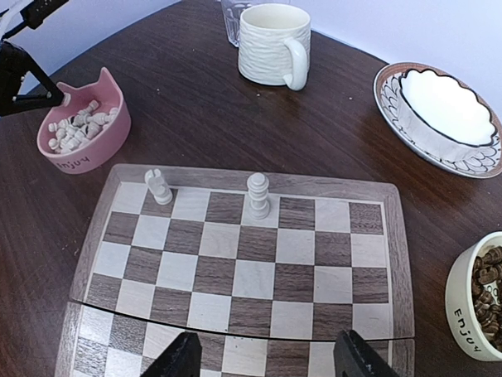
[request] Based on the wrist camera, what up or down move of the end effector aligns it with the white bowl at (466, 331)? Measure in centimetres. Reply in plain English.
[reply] Approximately 9.0cm down.
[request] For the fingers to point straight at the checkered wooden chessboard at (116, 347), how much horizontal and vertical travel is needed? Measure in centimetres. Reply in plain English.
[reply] Just 11.6cm to the left and 9.0cm down.
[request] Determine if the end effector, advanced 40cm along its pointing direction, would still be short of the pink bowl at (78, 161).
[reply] No
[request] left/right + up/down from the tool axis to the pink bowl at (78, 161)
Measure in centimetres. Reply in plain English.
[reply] Approximately 21.1cm to the left and 1.5cm up.
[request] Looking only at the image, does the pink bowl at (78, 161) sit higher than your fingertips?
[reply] Yes.
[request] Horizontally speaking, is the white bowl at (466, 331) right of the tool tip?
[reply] Yes
